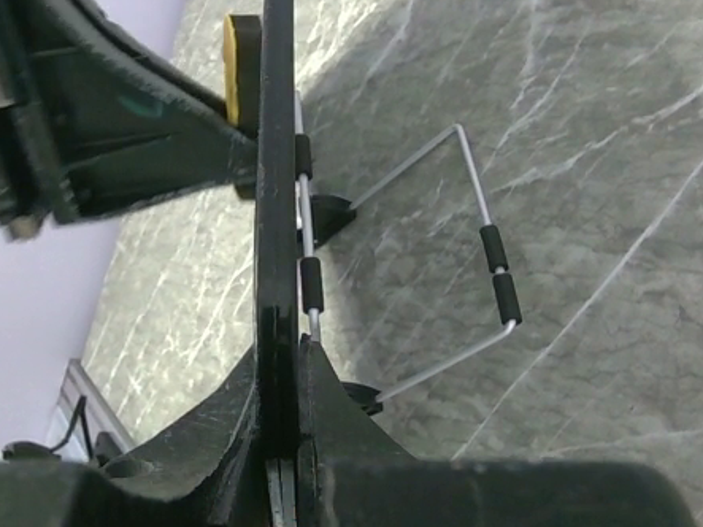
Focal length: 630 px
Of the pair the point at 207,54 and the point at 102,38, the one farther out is the point at 207,54.
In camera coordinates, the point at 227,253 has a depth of 58.9cm.
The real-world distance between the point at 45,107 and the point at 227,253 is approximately 39.2cm.
